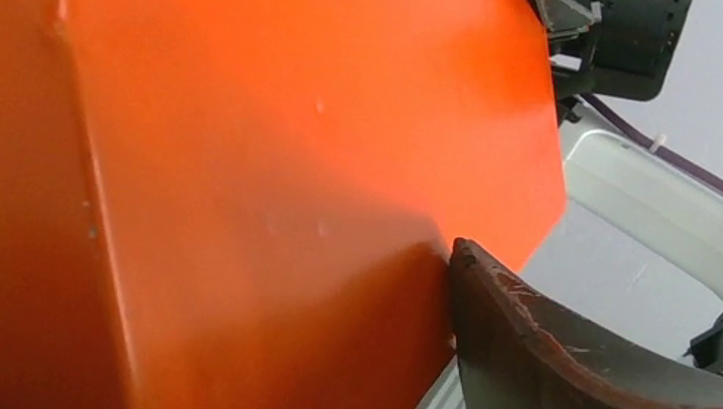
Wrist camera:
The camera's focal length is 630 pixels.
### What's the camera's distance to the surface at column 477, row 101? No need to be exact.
19 cm

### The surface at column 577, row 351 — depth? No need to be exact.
8 cm

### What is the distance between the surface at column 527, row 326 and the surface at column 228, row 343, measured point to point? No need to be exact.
4 cm

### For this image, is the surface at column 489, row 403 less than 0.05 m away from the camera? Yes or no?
no

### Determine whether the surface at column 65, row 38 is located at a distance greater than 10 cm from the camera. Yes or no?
no

